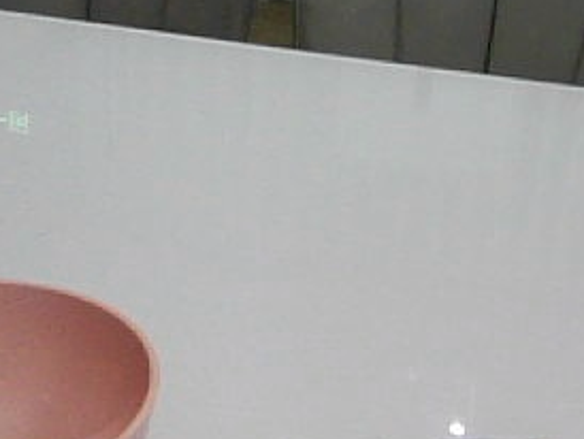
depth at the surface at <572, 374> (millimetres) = 474
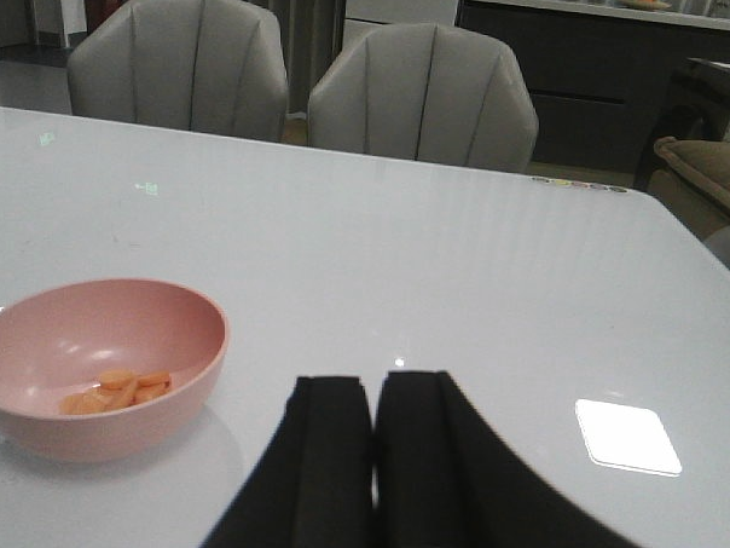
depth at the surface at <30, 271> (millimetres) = 495
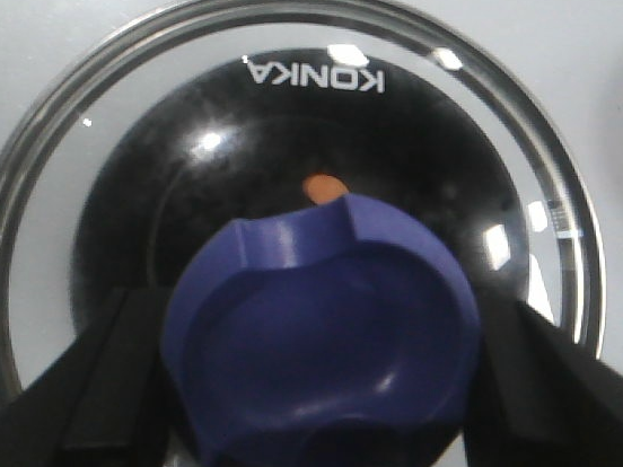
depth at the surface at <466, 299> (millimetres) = 89
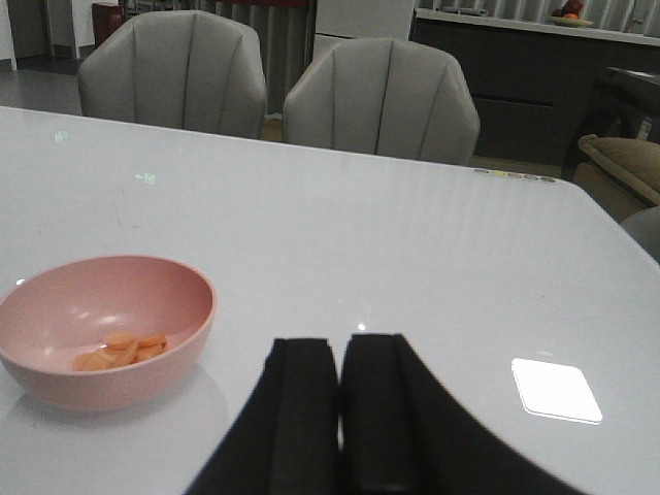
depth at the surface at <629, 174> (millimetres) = 1363
